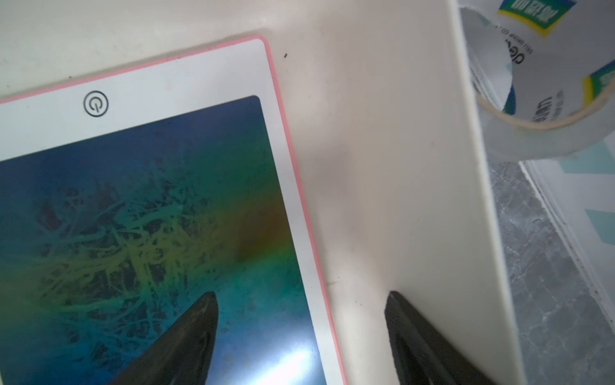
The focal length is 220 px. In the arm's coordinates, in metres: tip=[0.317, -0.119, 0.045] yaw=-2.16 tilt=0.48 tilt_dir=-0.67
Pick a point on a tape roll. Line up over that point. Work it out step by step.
Tape roll: at (533, 100)
Going straight down, the gripper lands at: (301, 282)
Offset right in the image ≈ 0.125 m
Offset up in the image ≈ 0.096 m
Image right, in the arm's axes = (cos(yaw), sin(yaw)) = (cos(-2.16), sin(-2.16)) = (-0.556, -0.831)
Image up, in the arm's axes = (-sin(yaw), cos(yaw)) = (0.831, -0.556)
Move = offset right · image right + offset up · image up = 0.125 · (-0.556, -0.831) + 0.096 · (0.831, -0.556) = (0.010, -0.157) m
Target = tip + move = (0.317, -0.119) + (0.010, -0.157) = (0.327, -0.276) m
Distance to move = √(0.010² + (-0.157)²) = 0.157 m
Lined up before moving (within 0.02 m)? 0.157 ≥ 0.02, so no
